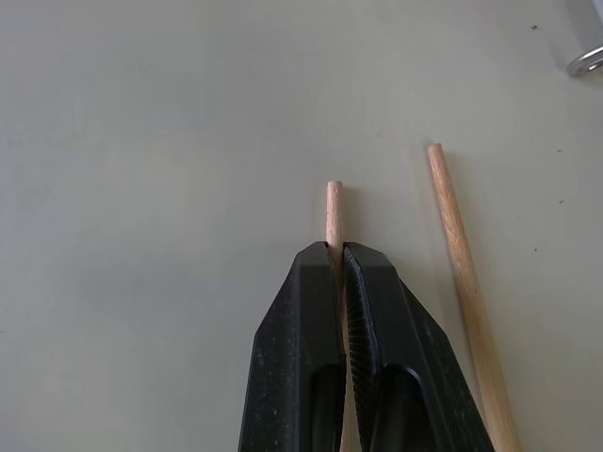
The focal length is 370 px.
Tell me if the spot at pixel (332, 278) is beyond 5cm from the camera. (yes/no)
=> yes
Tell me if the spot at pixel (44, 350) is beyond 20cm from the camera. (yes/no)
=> no
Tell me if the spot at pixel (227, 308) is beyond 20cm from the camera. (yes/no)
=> no
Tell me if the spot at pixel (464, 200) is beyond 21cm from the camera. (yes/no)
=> no
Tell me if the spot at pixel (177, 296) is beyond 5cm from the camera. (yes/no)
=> yes
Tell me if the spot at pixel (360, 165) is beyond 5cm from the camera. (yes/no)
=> yes
